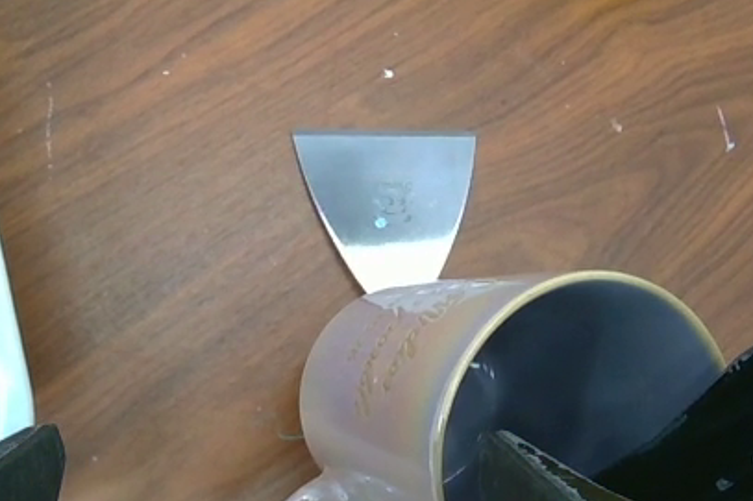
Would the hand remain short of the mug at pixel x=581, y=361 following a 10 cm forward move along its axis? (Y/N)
N.
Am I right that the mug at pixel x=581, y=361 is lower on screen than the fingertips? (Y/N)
N.
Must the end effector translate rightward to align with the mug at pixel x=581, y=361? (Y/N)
Y.
